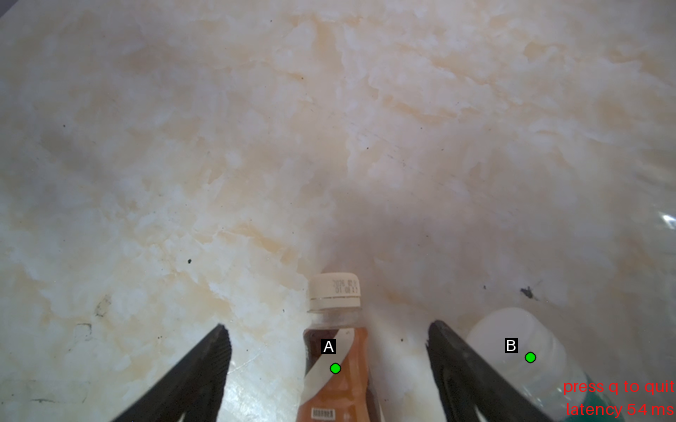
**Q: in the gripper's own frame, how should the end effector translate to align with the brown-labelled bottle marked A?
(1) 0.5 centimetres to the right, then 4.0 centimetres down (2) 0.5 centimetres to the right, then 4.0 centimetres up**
1

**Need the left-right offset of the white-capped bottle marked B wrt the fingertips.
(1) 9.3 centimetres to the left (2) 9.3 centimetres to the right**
2

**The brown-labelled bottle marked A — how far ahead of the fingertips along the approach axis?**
1.1 centimetres.

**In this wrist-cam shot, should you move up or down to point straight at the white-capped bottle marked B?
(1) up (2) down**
2

